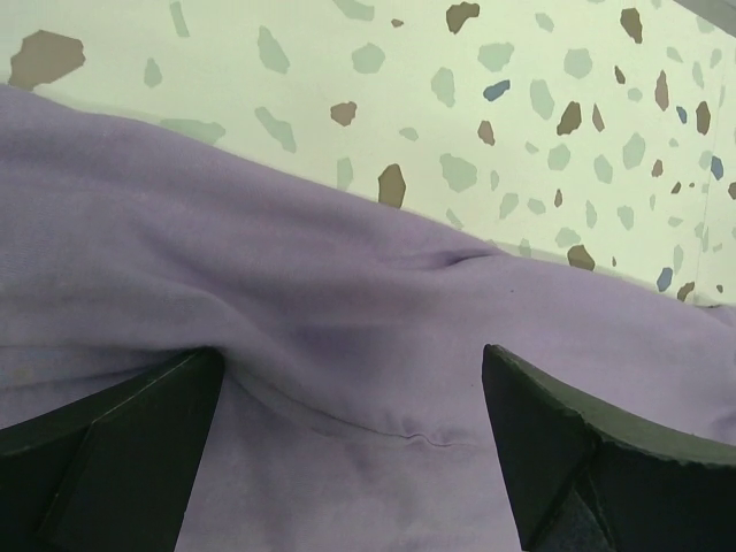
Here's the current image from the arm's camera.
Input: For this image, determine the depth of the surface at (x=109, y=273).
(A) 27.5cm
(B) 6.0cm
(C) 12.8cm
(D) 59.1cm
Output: C
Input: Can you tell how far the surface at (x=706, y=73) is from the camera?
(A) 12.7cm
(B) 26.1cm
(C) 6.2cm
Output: B
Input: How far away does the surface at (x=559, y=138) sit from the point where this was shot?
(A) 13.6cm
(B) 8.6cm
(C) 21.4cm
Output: C
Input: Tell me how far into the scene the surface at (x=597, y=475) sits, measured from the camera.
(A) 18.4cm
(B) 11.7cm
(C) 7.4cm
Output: C
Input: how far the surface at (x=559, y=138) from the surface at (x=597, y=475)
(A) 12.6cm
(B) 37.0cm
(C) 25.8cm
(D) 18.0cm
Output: D
